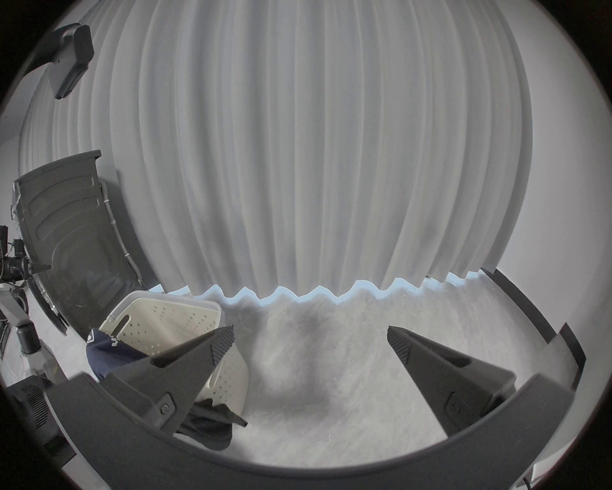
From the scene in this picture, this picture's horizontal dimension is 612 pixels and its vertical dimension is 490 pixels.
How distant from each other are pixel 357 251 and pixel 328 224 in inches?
7.10

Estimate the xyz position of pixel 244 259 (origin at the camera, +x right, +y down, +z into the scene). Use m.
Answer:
(-0.282, 0.065, 0.731)

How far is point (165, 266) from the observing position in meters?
0.747

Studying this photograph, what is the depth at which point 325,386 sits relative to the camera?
46.4cm

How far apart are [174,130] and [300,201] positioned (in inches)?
24.10

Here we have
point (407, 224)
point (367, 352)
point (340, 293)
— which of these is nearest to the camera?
point (367, 352)

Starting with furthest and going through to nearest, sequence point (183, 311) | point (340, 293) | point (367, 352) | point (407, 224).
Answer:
1. point (340, 293)
2. point (407, 224)
3. point (367, 352)
4. point (183, 311)

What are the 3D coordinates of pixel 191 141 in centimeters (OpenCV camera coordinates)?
(-39.5, -35.5, 44.3)

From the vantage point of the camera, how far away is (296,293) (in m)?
0.820

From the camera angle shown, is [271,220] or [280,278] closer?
[271,220]

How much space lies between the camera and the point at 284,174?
1.889ft

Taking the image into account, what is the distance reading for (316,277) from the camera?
31.29 inches

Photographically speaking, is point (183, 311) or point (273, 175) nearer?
point (183, 311)

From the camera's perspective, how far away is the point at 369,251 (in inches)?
28.88

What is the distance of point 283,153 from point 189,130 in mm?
344

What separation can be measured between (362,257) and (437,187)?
18.35 inches

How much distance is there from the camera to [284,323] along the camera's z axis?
709 millimetres

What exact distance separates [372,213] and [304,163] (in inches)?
12.74

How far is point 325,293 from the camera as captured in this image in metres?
0.873

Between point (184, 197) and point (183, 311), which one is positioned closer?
point (183, 311)

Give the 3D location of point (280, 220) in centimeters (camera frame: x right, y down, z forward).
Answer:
(-10.8, -10.0, 67.5)

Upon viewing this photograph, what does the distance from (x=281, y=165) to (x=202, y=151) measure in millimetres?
294

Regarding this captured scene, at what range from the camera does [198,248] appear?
0.751 metres
